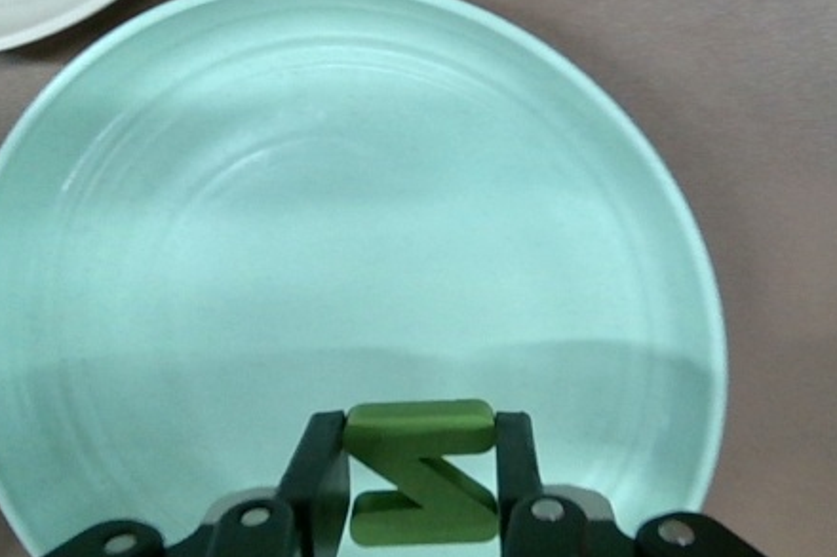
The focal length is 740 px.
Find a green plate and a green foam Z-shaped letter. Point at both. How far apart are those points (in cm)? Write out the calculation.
Green plate: pixel (301, 196), depth ≈ 20.7 cm
Green foam Z-shaped letter: pixel (402, 440), depth ≈ 14.9 cm
Difference in the image plane ≈ 5.9 cm
Depth difference = 20.7 − 14.9 = 5.8 cm
Distance = √(difference in the image plane² + depth difference²) = √(5.9² + 5.8²) = 8.3 cm
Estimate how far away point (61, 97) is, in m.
0.189
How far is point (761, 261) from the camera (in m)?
0.205
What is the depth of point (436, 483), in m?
0.151
